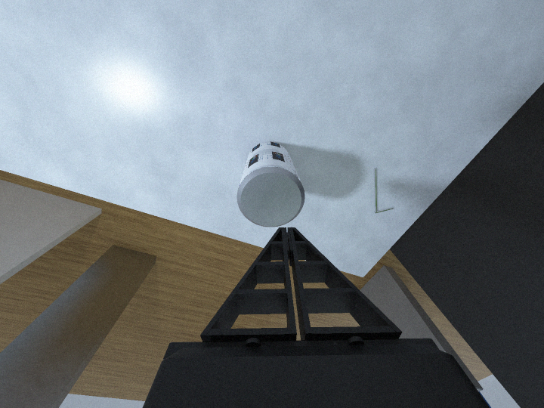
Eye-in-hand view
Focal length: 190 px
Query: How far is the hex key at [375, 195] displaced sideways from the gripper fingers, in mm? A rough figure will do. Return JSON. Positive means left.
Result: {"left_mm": -164}
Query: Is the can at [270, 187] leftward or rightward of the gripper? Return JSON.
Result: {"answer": "left"}
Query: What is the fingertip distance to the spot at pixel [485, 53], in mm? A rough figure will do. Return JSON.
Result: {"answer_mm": 336}
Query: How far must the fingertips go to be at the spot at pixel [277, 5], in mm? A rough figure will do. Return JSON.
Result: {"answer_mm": 246}
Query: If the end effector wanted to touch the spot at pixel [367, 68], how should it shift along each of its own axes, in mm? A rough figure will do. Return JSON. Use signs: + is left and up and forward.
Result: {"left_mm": -109, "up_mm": 118, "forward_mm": 177}
